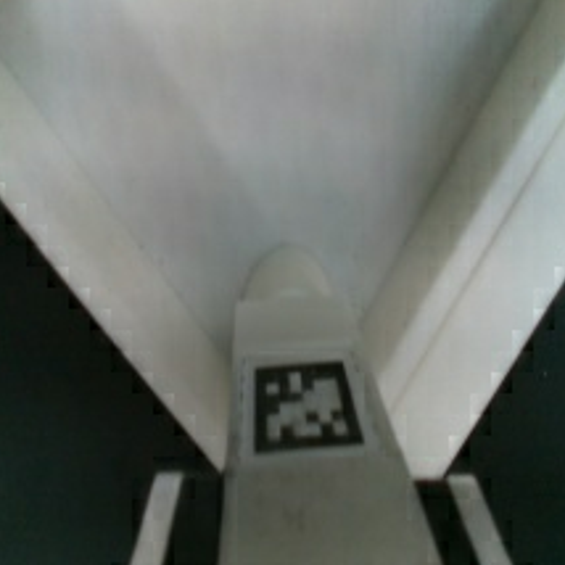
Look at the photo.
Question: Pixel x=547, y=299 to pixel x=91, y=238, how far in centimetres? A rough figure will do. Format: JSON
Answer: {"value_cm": 13}

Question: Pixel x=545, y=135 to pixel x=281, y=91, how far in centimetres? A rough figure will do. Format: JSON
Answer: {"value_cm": 7}

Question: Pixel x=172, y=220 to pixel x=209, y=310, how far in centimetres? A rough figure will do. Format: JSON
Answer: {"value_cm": 2}

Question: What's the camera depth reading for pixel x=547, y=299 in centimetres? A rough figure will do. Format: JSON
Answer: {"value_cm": 12}

